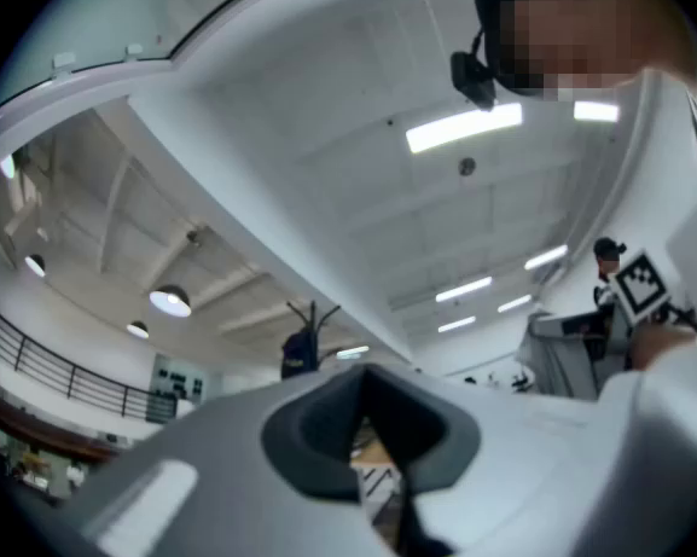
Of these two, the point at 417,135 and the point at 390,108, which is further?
the point at 390,108

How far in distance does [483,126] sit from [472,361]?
6360 mm

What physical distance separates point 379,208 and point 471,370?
19.139ft

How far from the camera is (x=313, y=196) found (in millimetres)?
2271

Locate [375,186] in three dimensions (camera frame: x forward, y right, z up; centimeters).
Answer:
(247.0, 37.7, 134.9)

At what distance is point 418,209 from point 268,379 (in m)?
7.555

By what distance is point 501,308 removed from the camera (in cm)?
499.8

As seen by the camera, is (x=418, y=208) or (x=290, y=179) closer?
(x=290, y=179)

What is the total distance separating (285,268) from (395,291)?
373.3cm

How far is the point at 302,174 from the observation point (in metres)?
2.060

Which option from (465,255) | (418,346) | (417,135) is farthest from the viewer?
(418,346)

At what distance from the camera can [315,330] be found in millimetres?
944

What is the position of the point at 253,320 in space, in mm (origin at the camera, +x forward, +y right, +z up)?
(4940, -2770, -1226)

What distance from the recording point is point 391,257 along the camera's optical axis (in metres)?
3.711

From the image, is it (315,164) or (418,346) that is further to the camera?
(418,346)

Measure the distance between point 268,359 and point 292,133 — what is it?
7.376 meters

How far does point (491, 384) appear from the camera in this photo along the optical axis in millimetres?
4324

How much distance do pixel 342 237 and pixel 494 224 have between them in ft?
10.511

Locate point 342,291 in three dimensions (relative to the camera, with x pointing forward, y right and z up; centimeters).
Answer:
(219.9, -7.4, -16.2)

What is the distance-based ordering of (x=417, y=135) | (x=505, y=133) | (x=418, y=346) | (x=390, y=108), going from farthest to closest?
(x=418, y=346) → (x=505, y=133) → (x=390, y=108) → (x=417, y=135)

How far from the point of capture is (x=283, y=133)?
5.523 feet

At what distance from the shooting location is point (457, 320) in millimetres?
5630

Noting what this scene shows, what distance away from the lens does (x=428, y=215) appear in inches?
114.98
